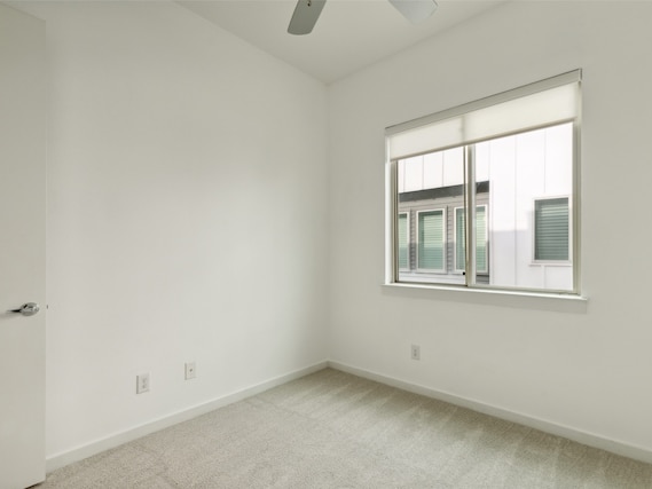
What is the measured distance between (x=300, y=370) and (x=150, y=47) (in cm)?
276

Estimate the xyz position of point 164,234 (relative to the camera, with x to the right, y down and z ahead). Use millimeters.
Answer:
(-1066, -68, 2329)

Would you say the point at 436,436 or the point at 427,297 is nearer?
the point at 436,436

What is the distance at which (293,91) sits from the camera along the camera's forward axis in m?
3.19

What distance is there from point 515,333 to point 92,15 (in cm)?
325

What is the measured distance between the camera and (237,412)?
2501 millimetres

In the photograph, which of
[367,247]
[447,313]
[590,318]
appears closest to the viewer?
[590,318]

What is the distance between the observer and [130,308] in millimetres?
2174

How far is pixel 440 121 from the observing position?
2683 mm

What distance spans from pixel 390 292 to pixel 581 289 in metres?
1.39

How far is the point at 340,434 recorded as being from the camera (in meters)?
2.18

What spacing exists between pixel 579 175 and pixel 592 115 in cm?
35

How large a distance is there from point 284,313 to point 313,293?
0.39 metres

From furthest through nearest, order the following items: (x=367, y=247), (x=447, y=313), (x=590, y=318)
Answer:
(x=367, y=247)
(x=447, y=313)
(x=590, y=318)

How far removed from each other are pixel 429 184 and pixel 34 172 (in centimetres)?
261

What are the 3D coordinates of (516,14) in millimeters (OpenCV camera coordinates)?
(1276, -1542, 2262)

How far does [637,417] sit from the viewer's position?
1.84 metres

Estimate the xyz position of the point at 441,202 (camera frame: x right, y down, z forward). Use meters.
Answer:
(0.97, -0.35, 2.84)

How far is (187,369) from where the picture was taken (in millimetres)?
2434

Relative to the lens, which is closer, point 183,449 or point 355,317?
point 183,449

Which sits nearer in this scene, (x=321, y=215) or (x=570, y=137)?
(x=570, y=137)

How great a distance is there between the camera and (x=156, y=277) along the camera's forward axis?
7.52 ft

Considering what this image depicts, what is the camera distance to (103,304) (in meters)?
2.07
